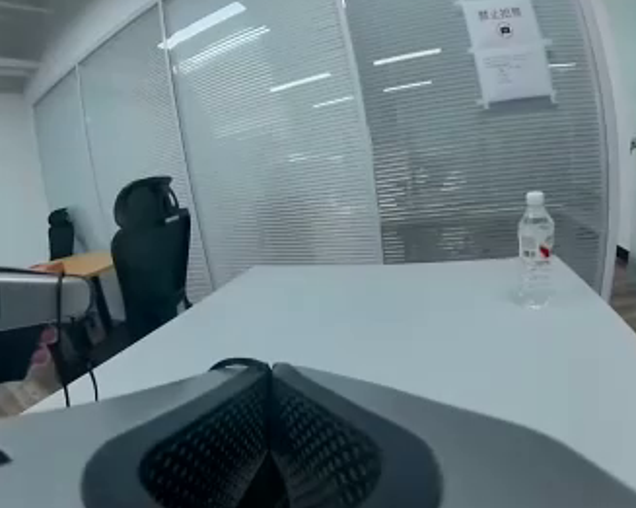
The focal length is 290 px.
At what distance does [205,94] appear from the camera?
144.3 centimetres

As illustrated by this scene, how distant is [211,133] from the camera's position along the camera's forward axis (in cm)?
151.0

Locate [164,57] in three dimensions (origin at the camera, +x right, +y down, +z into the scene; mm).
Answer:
(-928, -1224, 1436)

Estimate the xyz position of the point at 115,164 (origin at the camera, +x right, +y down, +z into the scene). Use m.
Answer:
(-1.502, -0.659, 1.817)

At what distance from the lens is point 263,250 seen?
1.627 m

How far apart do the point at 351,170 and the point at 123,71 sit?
5.772 feet

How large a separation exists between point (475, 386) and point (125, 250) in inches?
37.21

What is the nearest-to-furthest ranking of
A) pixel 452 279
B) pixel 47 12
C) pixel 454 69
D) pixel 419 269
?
1. pixel 452 279
2. pixel 419 269
3. pixel 454 69
4. pixel 47 12

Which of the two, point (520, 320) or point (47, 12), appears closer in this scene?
point (520, 320)

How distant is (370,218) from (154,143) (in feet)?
4.726

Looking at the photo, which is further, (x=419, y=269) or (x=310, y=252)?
(x=310, y=252)

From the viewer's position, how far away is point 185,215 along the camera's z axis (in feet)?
3.745

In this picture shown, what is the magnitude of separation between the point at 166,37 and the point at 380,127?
4.720 ft

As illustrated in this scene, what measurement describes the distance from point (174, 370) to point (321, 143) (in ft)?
3.851

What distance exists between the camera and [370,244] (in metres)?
1.431

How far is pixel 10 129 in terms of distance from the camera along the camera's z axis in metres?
1.931

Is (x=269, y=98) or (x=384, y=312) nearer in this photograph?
(x=384, y=312)

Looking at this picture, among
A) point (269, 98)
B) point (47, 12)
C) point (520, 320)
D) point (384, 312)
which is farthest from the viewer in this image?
point (47, 12)

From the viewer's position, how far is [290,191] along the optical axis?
1.473m

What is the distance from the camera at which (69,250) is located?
7.114ft

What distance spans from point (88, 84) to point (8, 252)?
1.965 metres

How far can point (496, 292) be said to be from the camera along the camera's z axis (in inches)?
25.05

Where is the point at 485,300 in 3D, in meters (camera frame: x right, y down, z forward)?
(0.367, 0.105, 0.616)
